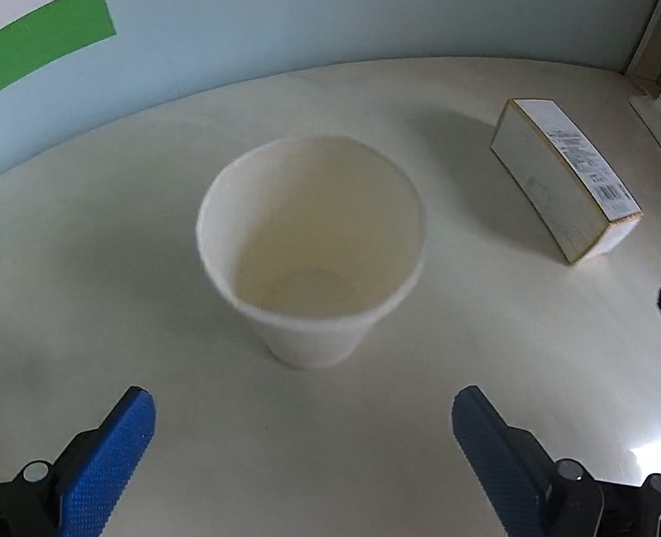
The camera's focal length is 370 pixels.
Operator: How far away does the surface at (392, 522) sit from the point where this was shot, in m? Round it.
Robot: About 0.13 metres.
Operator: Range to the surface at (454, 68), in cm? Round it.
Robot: About 30 centimetres.
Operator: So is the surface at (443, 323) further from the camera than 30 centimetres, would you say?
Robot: No.
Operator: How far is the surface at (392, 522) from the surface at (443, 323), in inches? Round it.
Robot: About 4 inches.
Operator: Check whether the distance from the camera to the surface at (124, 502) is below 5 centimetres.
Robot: No.
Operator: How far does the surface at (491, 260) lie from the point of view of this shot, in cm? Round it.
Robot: About 19 centimetres.
